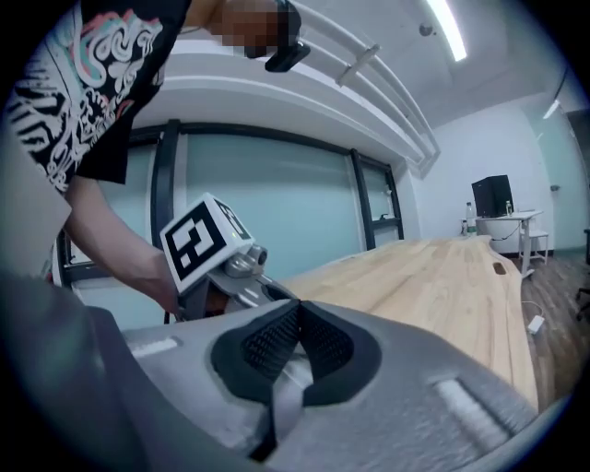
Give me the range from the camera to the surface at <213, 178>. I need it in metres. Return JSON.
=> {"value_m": 0.822}
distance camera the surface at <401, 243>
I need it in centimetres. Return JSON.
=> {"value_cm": 91.3}
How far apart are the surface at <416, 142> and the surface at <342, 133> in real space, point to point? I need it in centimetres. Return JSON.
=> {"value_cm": 154.0}
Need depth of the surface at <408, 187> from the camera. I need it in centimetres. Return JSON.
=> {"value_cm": 171.3}
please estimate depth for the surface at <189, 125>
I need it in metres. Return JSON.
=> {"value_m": 0.675}
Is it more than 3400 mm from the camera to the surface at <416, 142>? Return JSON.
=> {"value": false}
